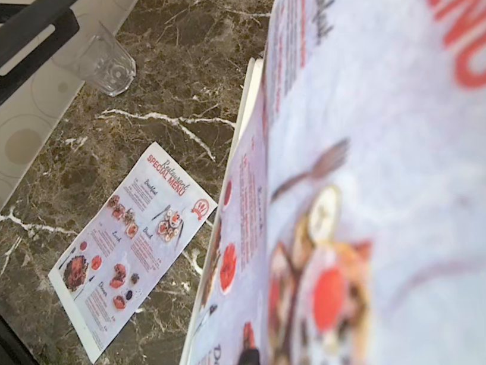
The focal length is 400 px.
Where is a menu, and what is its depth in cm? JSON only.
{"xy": [127, 247], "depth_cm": 48.3}
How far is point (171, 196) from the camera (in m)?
0.488
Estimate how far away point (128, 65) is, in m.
0.600
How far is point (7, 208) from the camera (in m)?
0.602
